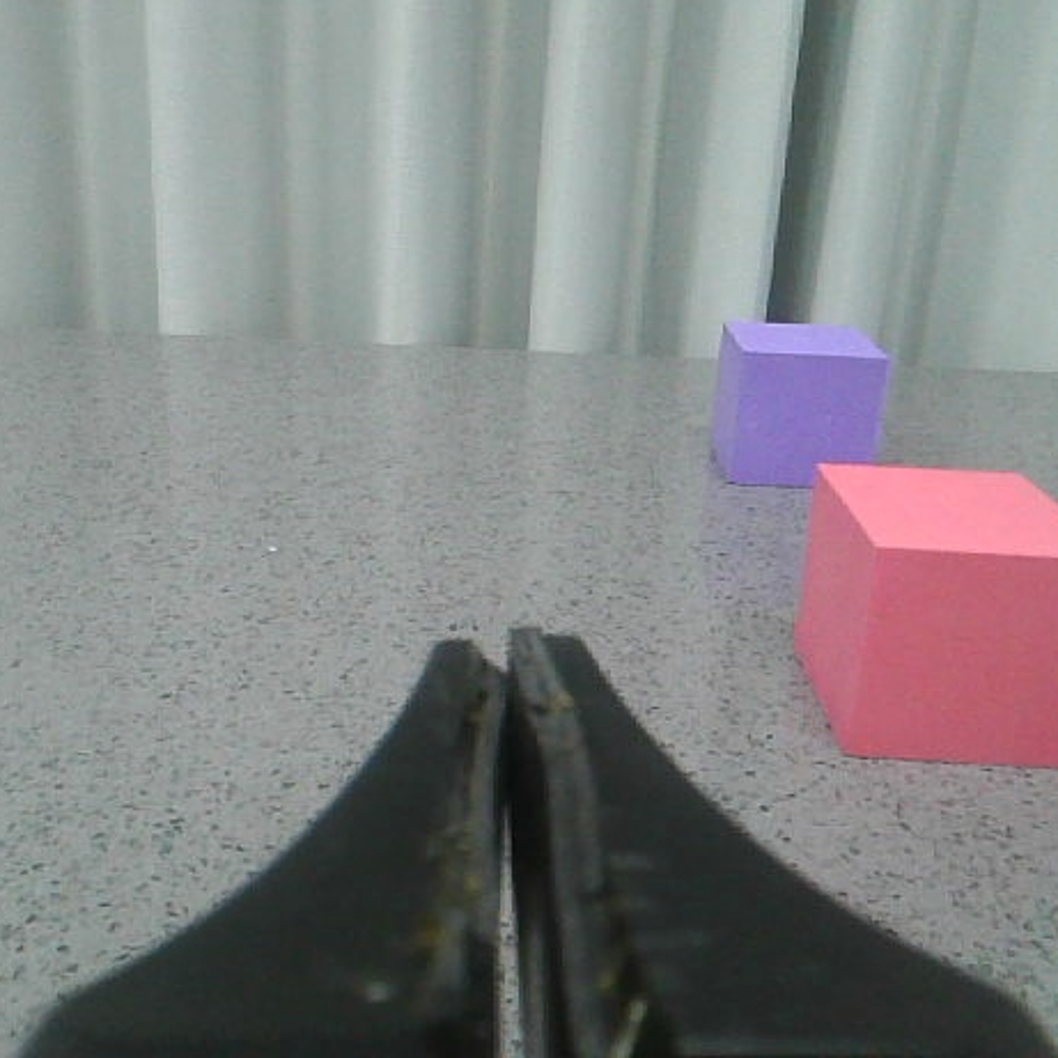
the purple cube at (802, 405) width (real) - 3 inches
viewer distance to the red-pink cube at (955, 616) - 11 inches
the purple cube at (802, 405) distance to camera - 19 inches
